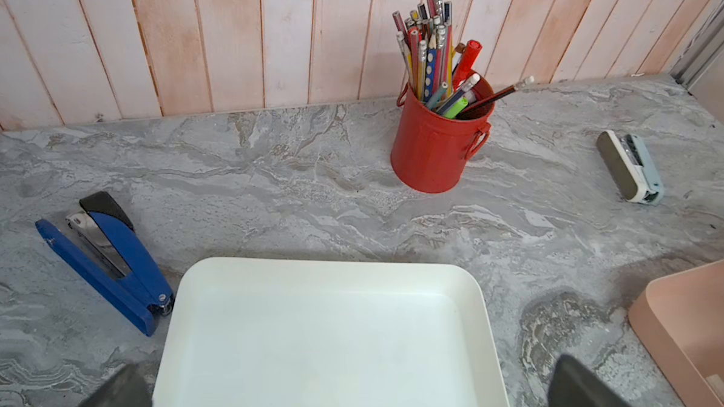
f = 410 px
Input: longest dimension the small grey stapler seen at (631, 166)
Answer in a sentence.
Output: In the real world, the longest dimension of the small grey stapler seen at (631, 166) is about 100 millimeters.
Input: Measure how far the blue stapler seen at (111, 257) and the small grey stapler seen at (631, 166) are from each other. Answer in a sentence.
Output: The blue stapler seen at (111, 257) and the small grey stapler seen at (631, 166) sit about 590 millimeters from each other.
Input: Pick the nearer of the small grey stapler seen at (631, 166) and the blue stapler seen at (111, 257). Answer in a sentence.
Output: Between the small grey stapler seen at (631, 166) and the blue stapler seen at (111, 257), the lens is nearest to the blue stapler.
